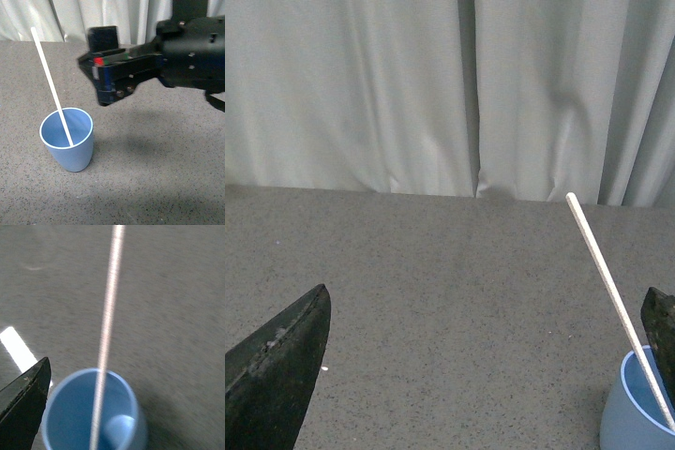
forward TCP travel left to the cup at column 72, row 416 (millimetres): 71
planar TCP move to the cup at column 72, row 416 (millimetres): left by 59, down by 132
